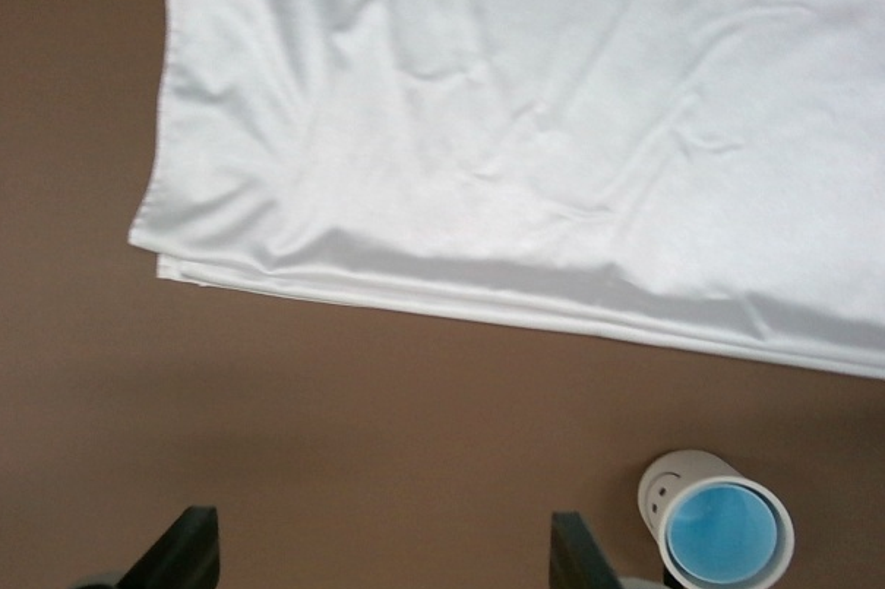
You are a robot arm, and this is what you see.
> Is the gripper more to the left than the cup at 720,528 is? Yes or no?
yes
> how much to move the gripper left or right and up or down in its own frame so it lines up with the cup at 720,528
25.6 cm right, 13.2 cm down
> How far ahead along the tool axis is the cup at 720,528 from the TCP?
approx. 28.8 cm
